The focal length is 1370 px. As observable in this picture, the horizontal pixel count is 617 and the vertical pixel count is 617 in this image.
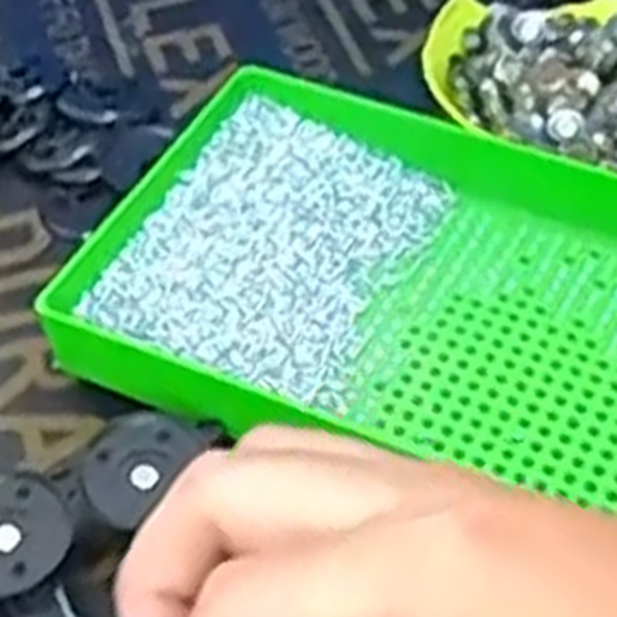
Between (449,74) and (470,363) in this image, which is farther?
(449,74)

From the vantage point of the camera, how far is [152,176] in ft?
1.720

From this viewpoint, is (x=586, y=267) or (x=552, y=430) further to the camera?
(x=586, y=267)

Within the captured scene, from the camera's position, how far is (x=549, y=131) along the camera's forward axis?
529 mm

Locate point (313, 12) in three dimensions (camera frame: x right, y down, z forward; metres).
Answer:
(0.002, -0.136, 0.635)

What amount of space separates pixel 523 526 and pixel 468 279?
24.6 centimetres

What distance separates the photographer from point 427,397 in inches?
18.26

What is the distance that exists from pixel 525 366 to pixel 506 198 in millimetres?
74

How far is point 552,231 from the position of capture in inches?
20.08

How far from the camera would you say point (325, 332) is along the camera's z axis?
47.9cm

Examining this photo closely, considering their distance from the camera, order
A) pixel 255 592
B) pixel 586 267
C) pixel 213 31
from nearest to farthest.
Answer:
pixel 255 592 → pixel 586 267 → pixel 213 31

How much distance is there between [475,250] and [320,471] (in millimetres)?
246

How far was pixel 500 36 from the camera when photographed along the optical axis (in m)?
0.572

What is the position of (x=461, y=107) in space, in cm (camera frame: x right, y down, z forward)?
(6.0, -7.9, 54.7)

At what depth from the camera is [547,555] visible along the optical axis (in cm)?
25.6

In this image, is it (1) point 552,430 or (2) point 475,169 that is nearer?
(1) point 552,430

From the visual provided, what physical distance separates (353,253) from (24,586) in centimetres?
17.6

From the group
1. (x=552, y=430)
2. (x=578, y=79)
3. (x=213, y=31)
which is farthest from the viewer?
(x=213, y=31)

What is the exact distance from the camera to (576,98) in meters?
0.544

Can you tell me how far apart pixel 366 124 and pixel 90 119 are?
0.393 ft

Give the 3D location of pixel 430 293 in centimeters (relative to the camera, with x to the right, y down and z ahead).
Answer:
(4.4, -0.5, 49.4)

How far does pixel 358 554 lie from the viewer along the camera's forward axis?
9.87 inches

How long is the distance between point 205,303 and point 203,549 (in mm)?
211
